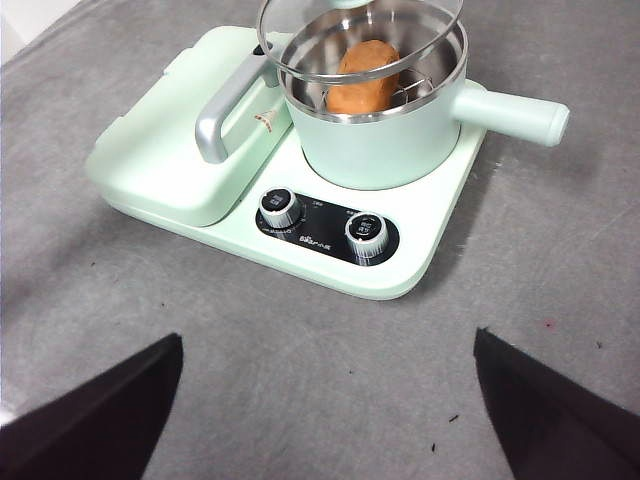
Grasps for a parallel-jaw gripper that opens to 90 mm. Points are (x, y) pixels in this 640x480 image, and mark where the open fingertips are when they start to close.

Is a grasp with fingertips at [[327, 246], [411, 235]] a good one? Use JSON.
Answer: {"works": true}

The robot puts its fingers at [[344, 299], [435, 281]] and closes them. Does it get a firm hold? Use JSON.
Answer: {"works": false, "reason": "misses"}

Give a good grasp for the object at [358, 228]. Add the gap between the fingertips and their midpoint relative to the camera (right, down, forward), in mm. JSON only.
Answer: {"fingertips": [[335, 244], [401, 231]], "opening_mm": 55, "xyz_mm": [33, 0, 369]}

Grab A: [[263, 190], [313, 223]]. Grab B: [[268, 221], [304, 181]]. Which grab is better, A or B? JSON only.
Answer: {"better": "A", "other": "blocked"}

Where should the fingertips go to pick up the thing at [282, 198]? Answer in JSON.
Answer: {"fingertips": [[258, 230], [296, 190]]}

